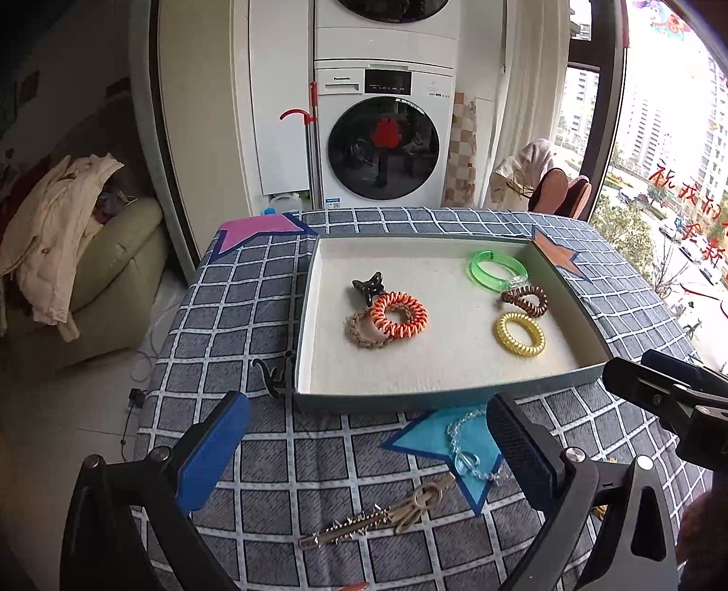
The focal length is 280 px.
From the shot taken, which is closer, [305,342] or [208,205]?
[305,342]

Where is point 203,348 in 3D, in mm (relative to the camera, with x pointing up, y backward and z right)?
(-51, -247, -160)

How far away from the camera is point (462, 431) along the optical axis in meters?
0.188

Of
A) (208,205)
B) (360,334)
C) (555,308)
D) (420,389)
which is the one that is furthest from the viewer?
(208,205)

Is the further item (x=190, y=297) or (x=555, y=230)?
(x=555, y=230)

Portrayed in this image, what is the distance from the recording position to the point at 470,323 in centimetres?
26.9

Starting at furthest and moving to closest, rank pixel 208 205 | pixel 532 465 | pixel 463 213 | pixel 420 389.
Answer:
pixel 208 205 > pixel 463 213 > pixel 420 389 > pixel 532 465

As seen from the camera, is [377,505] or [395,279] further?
[395,279]

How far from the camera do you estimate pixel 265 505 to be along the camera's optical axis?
0.147 m

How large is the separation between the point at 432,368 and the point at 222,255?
31.8 centimetres

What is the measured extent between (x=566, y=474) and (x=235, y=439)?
11.0 centimetres

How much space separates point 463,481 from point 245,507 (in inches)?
6.08

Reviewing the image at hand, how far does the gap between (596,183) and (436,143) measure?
735 mm

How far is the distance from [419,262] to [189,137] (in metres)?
0.882

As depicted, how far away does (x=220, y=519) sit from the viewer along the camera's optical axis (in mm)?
134

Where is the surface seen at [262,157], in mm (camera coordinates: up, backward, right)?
(611, -1094, -446)

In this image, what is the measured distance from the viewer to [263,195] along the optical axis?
1.217 meters

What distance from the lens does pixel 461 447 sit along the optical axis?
17.8 centimetres

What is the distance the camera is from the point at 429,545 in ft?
0.413

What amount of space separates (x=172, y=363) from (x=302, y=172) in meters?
1.133

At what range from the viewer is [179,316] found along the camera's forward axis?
277 mm

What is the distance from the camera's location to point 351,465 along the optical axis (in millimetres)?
171

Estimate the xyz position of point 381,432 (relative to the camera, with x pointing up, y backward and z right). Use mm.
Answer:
(-99, -190, 12)
